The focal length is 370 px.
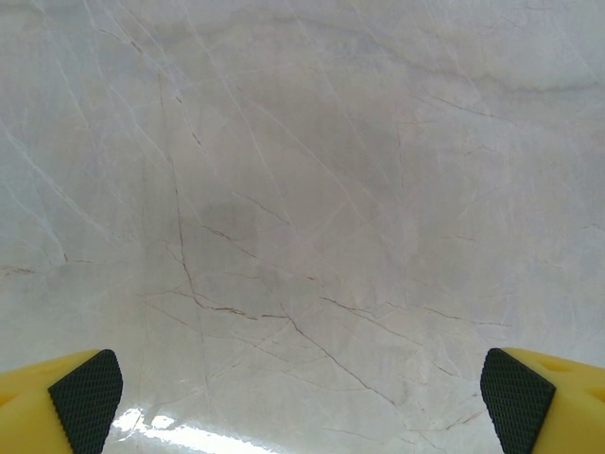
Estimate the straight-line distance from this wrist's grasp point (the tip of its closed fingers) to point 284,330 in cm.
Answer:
5.2

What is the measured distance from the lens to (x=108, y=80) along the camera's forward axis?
0.132 meters

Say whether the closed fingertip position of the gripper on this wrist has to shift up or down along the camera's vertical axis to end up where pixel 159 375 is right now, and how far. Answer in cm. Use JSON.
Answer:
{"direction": "down", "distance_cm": 1.8}

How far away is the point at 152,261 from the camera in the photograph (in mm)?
134

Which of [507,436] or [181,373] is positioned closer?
[507,436]

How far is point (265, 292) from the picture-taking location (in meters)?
0.143

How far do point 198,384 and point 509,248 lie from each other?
14.4 centimetres

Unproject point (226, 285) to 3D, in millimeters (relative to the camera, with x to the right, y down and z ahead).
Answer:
(-27, 21, 140)

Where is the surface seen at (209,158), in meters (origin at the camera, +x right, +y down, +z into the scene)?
(-0.033, -0.026, 0.139)

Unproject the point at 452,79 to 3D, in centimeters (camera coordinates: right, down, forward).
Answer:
(6.8, -6.5, 16.1)

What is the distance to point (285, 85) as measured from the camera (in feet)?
0.477

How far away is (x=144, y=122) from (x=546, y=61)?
0.181 m

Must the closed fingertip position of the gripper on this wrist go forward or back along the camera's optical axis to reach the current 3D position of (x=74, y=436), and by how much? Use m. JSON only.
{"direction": "back", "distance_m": 0.017}

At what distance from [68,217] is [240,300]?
67 millimetres

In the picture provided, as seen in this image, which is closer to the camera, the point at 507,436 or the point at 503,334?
the point at 507,436

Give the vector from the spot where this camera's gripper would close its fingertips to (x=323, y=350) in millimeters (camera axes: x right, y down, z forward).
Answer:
(10, 13, 55)

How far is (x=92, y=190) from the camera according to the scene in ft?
0.428

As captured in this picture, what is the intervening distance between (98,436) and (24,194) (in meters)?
0.087

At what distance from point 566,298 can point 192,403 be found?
0.565ft

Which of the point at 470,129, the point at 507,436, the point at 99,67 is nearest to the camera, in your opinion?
the point at 507,436

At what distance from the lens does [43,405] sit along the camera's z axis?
2.65 inches

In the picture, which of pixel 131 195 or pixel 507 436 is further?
pixel 131 195

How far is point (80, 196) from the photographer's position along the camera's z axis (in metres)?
0.130

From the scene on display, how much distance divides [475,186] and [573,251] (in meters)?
0.060

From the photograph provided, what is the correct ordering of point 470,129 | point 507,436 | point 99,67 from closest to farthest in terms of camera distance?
1. point 507,436
2. point 99,67
3. point 470,129

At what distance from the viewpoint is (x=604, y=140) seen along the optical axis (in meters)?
0.178

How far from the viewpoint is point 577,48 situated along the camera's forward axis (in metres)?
0.175
